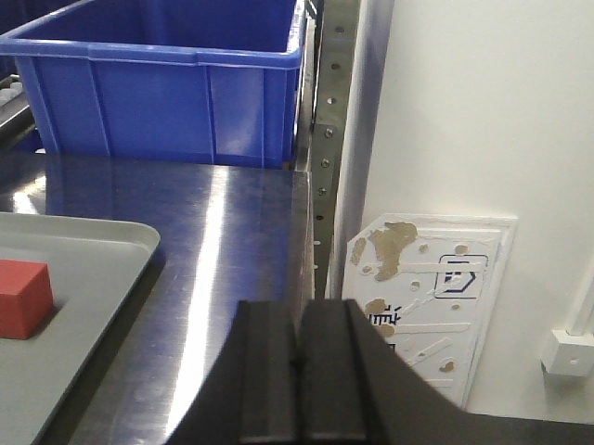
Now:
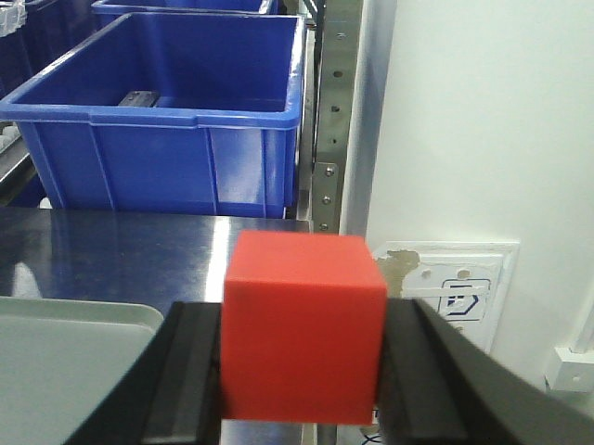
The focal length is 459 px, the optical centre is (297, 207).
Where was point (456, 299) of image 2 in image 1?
[453, 276]
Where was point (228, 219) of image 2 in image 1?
[226, 167]
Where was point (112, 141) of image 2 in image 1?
[110, 80]
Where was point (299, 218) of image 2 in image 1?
[297, 169]
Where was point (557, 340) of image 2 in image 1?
[554, 322]
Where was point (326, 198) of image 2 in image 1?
[324, 161]
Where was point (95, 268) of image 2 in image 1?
[88, 200]
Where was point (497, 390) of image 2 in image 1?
on the gripper
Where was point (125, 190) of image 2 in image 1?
[122, 135]
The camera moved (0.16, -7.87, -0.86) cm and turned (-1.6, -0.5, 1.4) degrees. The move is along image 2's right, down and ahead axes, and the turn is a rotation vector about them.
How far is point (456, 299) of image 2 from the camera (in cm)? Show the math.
Match in image 1: (453, 276)
Lens distortion: small
Without the rotation = (453, 276) rotated by (1.6, 0.5, -1.4) degrees = (458, 259)
Parallax in y = 259 − 299 = -40 px
Pixels from centre = 259 − 207 = 52 px
Depth = (focal length × move down − pixels from centre × move ahead) / parallax = (459 × (-7.87) − 52 × (-0.86)) / (-40) = (-3612.33 − (-44.72)) / (-40) = -3567.61 / (-40) = 89.2 cm
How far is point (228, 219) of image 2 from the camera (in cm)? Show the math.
Match in image 1: (226, 167)
Lens distortion: small
Without the rotation = (226, 167) rotated by (1.6, 0.5, -1.4) degrees = (229, 156)
Parallax in y = 156 − 219 = -63 px
Pixels from centre = 156 − 207 = -51 px
Depth = (focal length × move down − pixels from centre × move ahead) / parallax = (459 × (-7.87) − (-51) × (-0.86)) / (-63) = (-3612.33 − 43.86) / (-63) = -3656.19 / (-63) = 58.0 cm
